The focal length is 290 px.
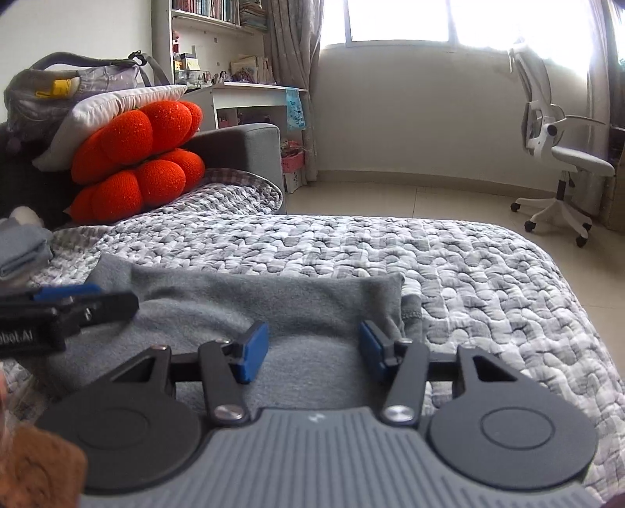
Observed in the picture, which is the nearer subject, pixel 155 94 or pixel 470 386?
pixel 470 386

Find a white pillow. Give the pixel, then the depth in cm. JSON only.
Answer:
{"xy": [117, 106], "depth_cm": 49.5}

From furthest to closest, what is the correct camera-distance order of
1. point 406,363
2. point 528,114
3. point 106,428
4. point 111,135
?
point 528,114 → point 111,135 → point 406,363 → point 106,428

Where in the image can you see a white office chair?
(559, 156)

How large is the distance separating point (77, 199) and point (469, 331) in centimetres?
76.5

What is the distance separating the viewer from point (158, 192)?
0.54 metres

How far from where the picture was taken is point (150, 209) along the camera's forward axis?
0.55m

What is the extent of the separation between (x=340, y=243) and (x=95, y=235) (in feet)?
1.37

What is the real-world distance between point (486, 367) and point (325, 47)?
91.20 inches

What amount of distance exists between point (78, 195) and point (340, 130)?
1860 mm

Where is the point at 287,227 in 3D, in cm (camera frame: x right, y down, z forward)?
(-3.3, -3.9, 35.4)

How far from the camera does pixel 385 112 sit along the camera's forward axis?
1.83 metres

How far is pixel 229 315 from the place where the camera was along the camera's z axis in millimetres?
148

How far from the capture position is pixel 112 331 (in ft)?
0.45

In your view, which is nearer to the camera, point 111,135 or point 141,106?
point 111,135

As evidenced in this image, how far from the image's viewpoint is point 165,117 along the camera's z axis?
517 mm

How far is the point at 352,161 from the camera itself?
208.5 cm

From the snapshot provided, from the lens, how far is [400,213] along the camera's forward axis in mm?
1522

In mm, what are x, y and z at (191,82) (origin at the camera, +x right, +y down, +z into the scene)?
(-649, -938, 1231)
